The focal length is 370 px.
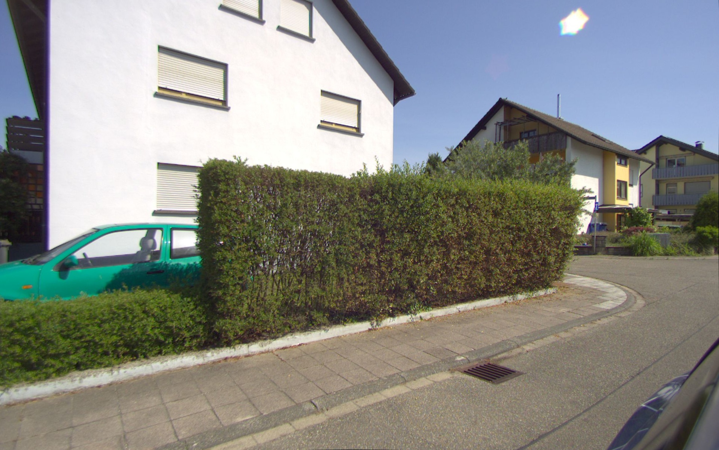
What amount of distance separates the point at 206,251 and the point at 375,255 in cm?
220

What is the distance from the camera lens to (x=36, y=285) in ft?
13.5

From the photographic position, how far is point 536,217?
7.10m

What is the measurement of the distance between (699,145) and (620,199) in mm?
18934

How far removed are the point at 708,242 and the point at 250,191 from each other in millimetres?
24302

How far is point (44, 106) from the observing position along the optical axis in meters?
8.18

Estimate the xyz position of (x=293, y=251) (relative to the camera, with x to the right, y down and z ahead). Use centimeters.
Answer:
(-74, 36, 450)

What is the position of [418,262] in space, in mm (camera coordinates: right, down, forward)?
(990, 619, 5720)

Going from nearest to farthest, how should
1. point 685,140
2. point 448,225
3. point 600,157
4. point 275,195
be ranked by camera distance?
point 275,195 < point 448,225 < point 600,157 < point 685,140

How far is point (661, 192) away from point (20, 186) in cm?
5323

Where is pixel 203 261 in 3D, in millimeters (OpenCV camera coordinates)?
(-1732, 454, 4261)

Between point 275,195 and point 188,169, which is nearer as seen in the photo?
point 275,195

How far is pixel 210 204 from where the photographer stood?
393 cm

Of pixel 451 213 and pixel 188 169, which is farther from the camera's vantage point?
pixel 188 169

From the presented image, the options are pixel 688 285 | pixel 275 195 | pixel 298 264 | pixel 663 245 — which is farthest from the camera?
pixel 663 245

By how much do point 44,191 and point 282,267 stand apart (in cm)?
670

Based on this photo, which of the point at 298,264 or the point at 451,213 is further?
the point at 451,213

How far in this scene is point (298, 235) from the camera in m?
4.51

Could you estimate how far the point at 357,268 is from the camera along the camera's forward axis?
512 cm

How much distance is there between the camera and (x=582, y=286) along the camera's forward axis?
8908mm

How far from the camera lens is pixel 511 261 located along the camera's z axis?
7245 mm

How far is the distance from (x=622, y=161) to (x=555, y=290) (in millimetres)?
25606

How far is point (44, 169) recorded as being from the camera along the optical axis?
8113 mm
